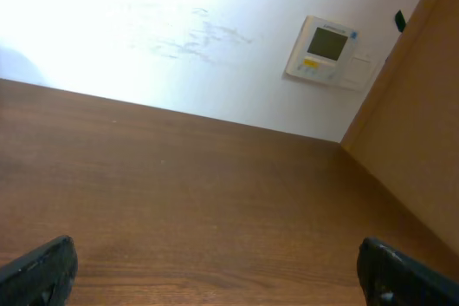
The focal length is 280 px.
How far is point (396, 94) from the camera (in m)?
0.64
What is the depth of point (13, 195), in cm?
30.6
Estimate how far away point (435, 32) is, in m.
0.58
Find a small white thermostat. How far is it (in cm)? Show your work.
Pixel: (326, 62)
Edges: (325, 83), (342, 26)
Apparent span = sqrt((342 - 325)**2 + (83 - 26)**2) = 59 px
Physical span ~ 12.7 cm
Depth = focal length * physical span / apparent span = 280 * 12.7 / 59 = 60.3 cm
